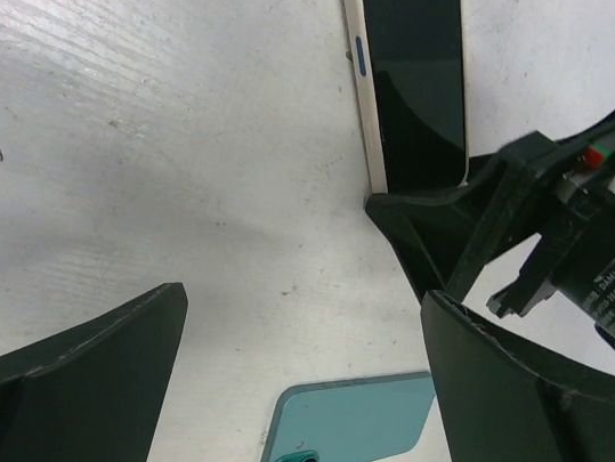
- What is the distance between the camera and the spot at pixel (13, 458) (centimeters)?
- 6.8 cm
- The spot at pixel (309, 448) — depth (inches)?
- 11.7 in
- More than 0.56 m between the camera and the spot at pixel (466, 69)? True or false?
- False
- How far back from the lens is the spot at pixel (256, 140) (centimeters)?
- 21.7 cm
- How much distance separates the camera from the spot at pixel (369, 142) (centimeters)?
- 25.1 cm
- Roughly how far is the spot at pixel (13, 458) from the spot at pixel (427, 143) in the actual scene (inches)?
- 9.7 in
